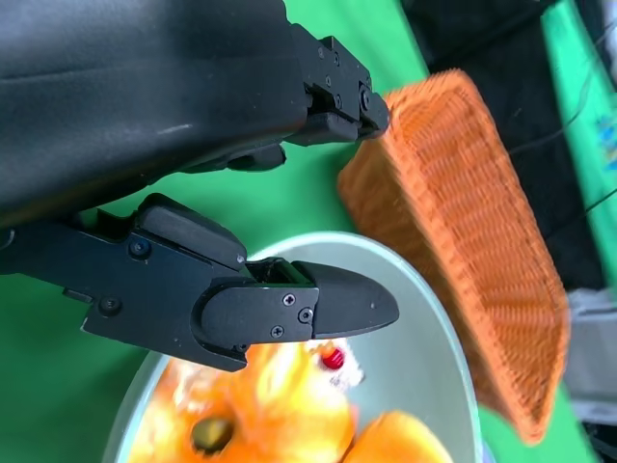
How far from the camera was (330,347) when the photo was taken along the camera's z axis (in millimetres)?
223

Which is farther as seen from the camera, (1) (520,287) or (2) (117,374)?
(1) (520,287)

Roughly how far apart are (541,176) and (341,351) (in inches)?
29.75

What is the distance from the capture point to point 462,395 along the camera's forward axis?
23.5 cm

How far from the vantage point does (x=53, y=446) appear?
169 millimetres

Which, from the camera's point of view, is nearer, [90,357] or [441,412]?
[90,357]

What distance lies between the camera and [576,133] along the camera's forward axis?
72.9cm

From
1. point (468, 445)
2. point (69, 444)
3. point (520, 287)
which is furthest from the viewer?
point (520, 287)

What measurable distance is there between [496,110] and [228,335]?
83.8cm

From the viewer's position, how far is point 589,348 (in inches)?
38.96

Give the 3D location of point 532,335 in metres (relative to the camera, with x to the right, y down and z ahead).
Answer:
(0.225, 0.106, 0.386)

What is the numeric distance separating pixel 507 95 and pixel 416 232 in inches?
25.62

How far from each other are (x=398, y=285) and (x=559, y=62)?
0.715m

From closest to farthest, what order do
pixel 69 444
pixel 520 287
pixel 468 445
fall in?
pixel 69 444 → pixel 468 445 → pixel 520 287

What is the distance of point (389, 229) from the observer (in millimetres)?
298

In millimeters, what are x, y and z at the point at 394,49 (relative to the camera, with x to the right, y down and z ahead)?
(95, -218, 448)

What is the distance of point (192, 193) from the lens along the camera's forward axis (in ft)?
0.785

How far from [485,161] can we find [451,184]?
0.040 metres

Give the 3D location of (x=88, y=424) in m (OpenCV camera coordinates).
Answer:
(-0.109, 0.092, 0.178)

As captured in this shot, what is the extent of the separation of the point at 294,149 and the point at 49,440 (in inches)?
9.32

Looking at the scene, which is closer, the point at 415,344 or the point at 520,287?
the point at 415,344

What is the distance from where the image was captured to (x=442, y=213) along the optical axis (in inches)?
16.28

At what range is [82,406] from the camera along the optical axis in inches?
7.03
